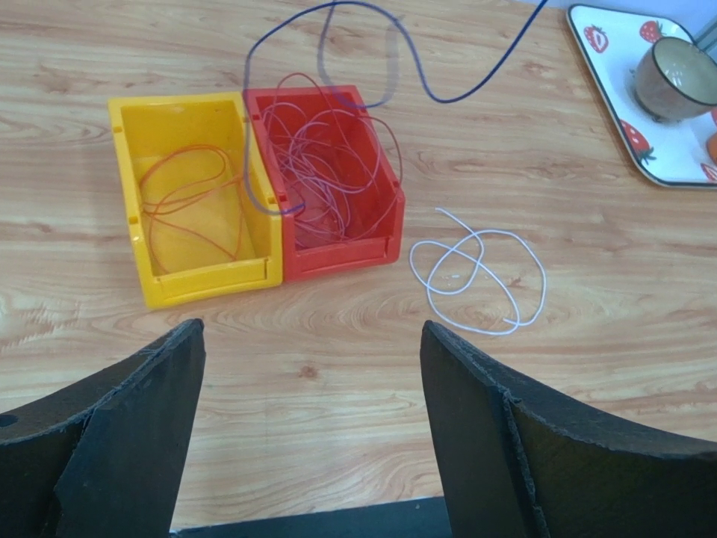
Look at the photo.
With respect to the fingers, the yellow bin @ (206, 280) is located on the left.
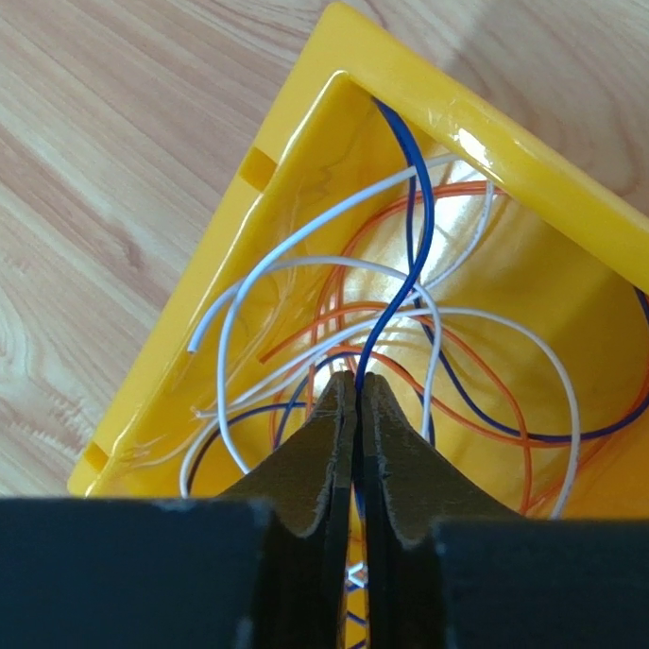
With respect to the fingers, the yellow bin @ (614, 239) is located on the right.
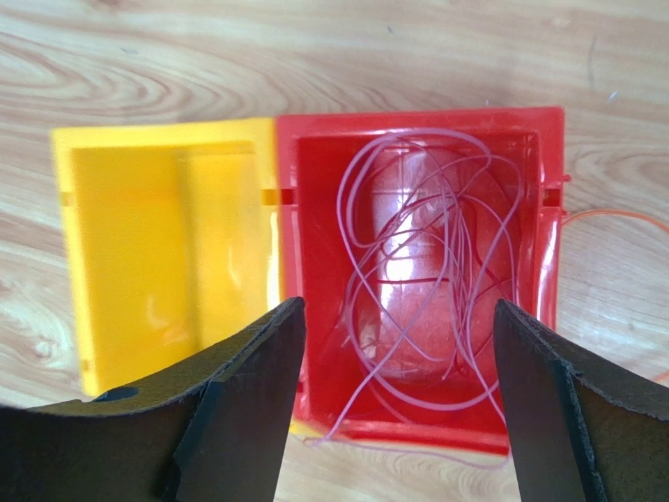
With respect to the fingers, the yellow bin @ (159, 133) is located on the left.
